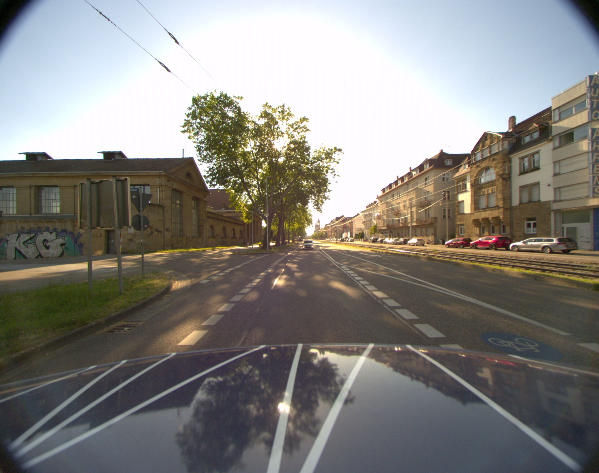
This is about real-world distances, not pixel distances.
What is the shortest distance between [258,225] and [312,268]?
56216 mm

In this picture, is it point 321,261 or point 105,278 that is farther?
point 321,261

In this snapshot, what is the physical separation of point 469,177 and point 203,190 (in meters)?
40.6

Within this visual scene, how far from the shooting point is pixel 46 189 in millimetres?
21761

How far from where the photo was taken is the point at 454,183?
42456 millimetres

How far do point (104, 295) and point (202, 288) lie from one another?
2402 mm

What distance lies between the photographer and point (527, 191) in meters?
24.9

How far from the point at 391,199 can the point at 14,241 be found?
2757 inches

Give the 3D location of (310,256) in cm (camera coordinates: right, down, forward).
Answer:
(83, 149, 1786)

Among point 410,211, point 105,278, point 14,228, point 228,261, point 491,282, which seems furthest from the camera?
point 410,211

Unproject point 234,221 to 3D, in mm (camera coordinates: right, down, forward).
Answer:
(-13561, -3584, 42840)

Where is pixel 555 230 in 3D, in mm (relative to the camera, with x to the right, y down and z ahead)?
(26899, -873, 22168)

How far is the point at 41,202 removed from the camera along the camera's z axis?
21.9m

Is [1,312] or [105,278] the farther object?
[105,278]

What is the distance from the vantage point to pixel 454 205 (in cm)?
4249

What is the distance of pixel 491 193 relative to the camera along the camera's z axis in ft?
94.8

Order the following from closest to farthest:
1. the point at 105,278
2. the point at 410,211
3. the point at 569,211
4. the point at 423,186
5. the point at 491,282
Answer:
the point at 491,282 < the point at 105,278 < the point at 569,211 < the point at 423,186 < the point at 410,211

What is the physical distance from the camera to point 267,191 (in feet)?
110

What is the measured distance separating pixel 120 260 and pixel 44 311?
1021 centimetres

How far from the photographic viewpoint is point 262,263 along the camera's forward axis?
1297 cm

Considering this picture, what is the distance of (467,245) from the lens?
2897 cm

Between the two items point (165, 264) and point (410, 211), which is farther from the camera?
point (410, 211)

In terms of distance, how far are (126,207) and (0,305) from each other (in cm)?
336
